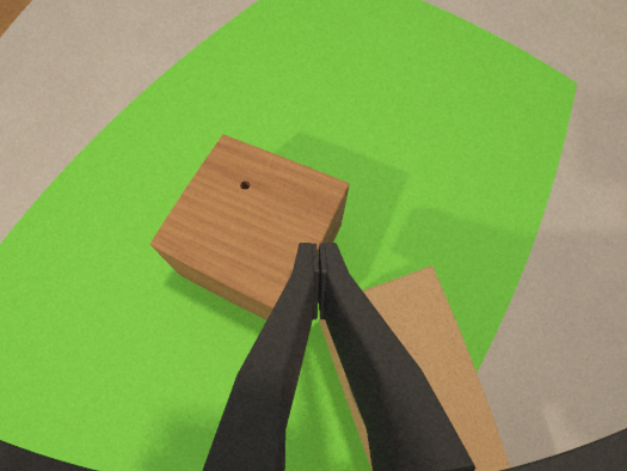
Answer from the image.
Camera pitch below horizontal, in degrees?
68
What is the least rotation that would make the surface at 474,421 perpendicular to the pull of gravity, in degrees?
0
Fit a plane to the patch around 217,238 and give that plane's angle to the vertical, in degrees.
90
